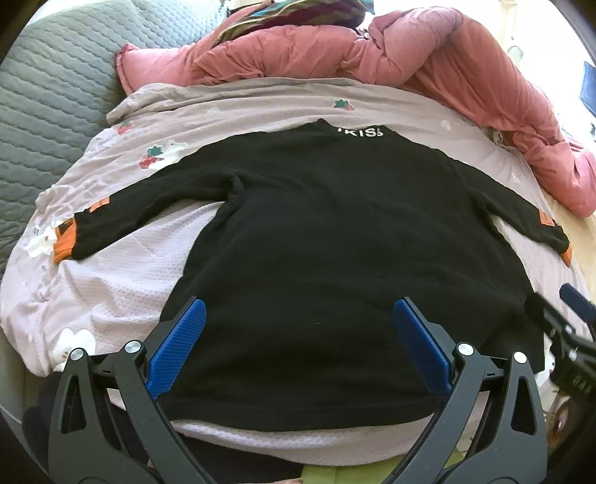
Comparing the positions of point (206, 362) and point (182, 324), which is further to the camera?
point (206, 362)

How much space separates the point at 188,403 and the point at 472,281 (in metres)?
0.287

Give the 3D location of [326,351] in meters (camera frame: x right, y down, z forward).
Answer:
(0.021, 0.084, 0.155)

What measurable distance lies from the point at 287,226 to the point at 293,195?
5.7cm

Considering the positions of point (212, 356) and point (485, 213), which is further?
point (485, 213)

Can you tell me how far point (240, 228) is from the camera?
0.228m

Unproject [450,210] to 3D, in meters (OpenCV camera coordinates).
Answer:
(0.219, -0.039, 0.274)

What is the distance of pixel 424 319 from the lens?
83mm

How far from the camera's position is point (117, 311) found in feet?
0.528

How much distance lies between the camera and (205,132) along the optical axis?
1.291ft

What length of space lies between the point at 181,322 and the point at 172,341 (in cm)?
1.2

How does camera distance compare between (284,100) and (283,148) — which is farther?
(284,100)

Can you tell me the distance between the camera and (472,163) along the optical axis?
374 millimetres

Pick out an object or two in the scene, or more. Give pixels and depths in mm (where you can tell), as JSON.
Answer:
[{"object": "lilac sheet", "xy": [123, 282], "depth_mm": 180}, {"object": "grey quilted headboard", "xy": [48, 93]}, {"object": "striped cloth", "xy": [298, 11]}, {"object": "bunched pink duvet", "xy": [372, 48], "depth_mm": 445}]

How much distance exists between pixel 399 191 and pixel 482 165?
306 mm

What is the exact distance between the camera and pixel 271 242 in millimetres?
217

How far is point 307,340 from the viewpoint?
0.522 ft

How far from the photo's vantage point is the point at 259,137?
1.195 feet
